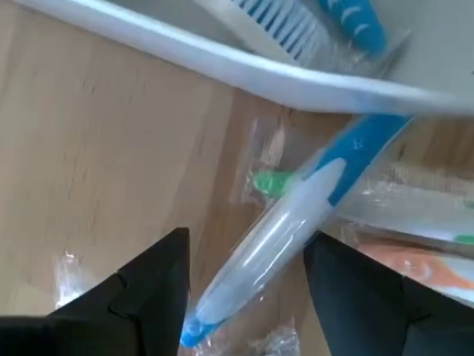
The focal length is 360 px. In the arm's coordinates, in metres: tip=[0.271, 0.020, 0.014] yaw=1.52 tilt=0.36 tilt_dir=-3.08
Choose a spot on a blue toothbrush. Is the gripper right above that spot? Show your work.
Blue toothbrush: pixel (302, 226)
Going straight down, the gripper lands at: (248, 251)
Offset right in the picture ≈ 0.015 m
Offset up in the picture ≈ 0.009 m
Picture right, in the arm's axes = (cos(yaw), sin(yaw)) = (cos(1.52), sin(1.52)) = (0.051, 0.999)
Picture up, in the arm's axes = (-sin(yaw), cos(yaw)) = (-0.999, 0.051)
Move = offset right × picture right + offset up × picture up = 0.015 × (0.051, 0.999) + 0.009 × (-0.999, 0.051) = (-0.008, 0.015) m
Goal = tip + move = (0.271, 0.020) + (-0.008, 0.015) = (0.263, 0.035) m
Distance to move = √((-0.008)² + 0.015²) = 0.017 m
Lined up (within 0.02 m)? 0.017 < 0.02, so yes
